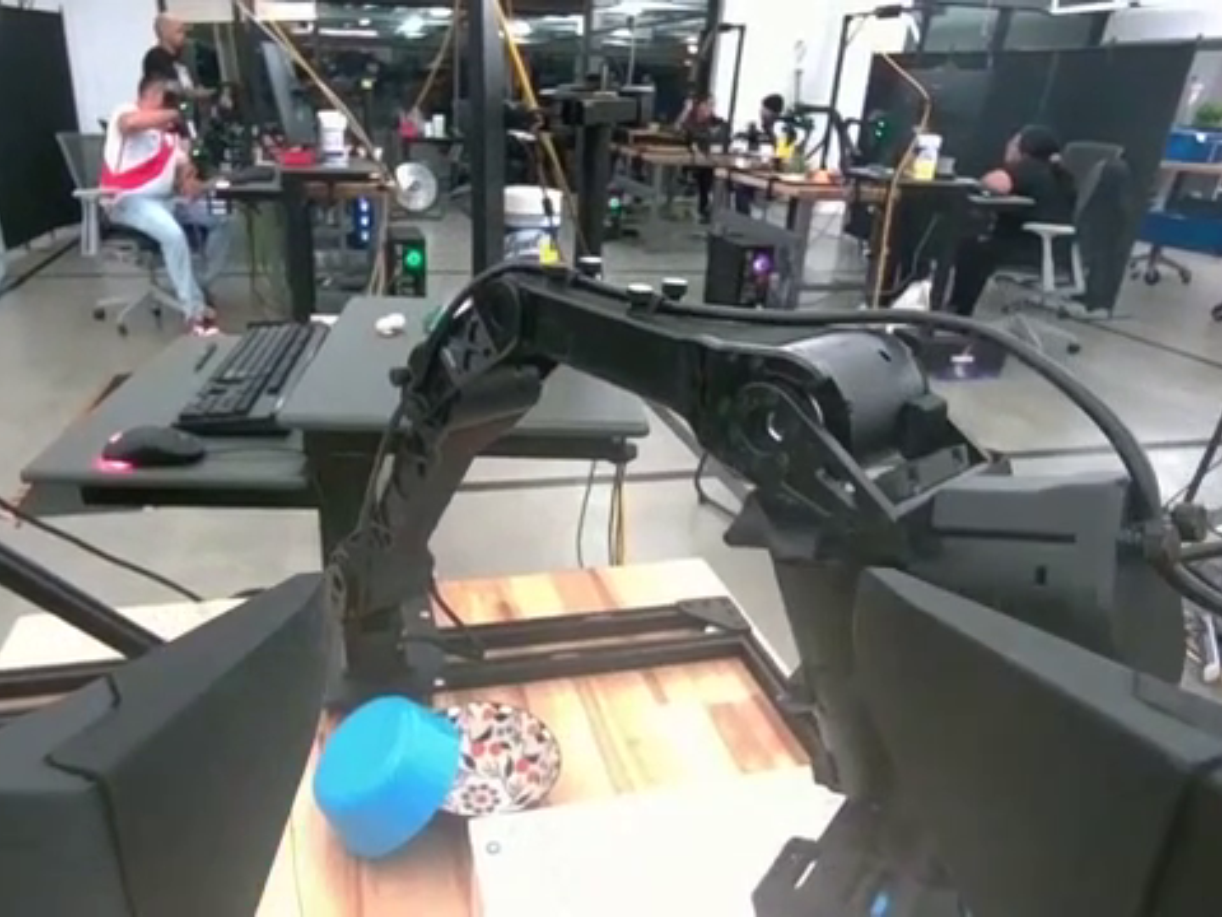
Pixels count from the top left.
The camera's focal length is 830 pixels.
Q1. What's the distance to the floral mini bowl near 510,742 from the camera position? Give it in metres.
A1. 0.678 metres

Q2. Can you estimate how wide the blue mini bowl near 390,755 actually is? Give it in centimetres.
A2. 10.5 centimetres

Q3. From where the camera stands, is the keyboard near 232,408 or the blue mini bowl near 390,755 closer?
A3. The blue mini bowl

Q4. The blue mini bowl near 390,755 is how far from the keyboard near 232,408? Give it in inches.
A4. 27.3 inches

